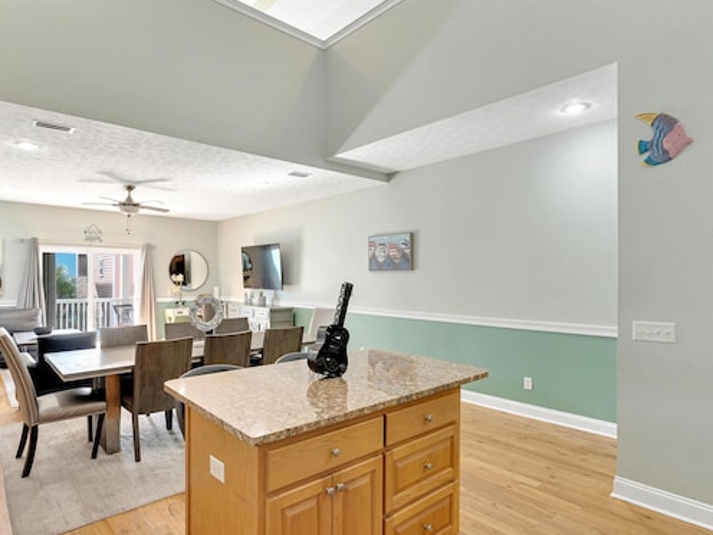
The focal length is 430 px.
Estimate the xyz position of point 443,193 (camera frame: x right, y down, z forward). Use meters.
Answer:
(0.95, -0.82, 4.77)

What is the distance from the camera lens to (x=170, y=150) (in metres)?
3.84

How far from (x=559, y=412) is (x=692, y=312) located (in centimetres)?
177

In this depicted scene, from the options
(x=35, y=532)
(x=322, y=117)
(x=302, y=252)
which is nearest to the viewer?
(x=35, y=532)

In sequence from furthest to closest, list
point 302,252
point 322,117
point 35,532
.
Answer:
1. point 302,252
2. point 322,117
3. point 35,532

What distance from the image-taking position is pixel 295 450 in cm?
142

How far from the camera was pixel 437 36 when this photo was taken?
3613 millimetres

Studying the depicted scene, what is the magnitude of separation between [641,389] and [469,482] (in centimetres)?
120

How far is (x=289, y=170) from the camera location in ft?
15.2

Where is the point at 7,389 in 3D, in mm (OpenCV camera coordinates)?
(-4235, 1475, 4904)

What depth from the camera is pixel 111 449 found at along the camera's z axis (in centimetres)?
313

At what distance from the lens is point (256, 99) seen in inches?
157

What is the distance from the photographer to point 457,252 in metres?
4.62

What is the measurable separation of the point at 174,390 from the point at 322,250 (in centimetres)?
459

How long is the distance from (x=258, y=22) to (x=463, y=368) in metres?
3.57

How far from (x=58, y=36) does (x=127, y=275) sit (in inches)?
227

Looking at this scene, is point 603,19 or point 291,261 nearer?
point 603,19

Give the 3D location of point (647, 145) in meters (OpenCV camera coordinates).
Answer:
(1.72, -0.72, 2.64)

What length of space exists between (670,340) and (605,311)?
3.65ft

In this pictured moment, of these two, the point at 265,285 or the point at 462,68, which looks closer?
the point at 462,68

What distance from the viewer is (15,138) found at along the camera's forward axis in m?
3.48

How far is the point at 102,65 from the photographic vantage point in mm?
3110
